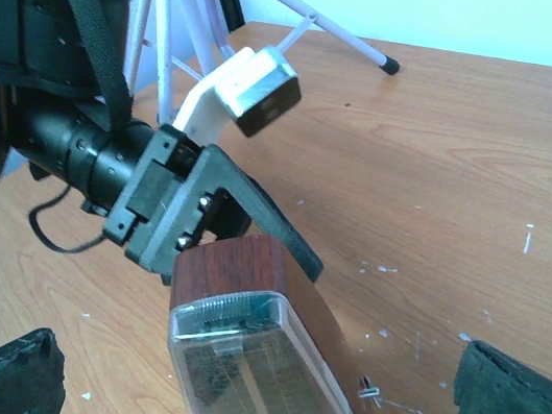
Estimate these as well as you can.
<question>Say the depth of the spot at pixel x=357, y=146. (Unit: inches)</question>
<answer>18.7 in</answer>
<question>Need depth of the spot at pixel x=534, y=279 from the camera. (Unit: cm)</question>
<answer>32.0 cm</answer>
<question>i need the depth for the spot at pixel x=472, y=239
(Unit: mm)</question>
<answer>357 mm</answer>
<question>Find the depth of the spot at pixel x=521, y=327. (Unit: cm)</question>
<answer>29.6 cm</answer>
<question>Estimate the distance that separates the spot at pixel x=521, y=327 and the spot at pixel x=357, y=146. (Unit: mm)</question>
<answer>251 mm</answer>
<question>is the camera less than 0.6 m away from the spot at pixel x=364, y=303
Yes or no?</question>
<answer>Yes</answer>
